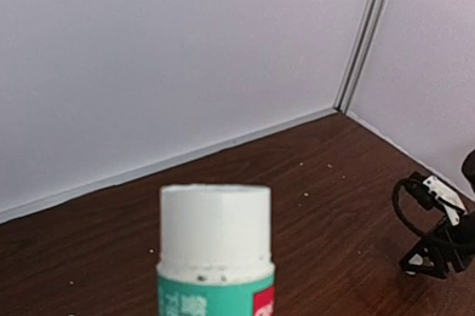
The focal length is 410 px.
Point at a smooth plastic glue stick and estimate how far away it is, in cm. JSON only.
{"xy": [215, 270], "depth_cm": 6.6}
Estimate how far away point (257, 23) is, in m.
0.657
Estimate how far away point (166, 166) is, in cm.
65.8
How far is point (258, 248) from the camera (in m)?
0.070
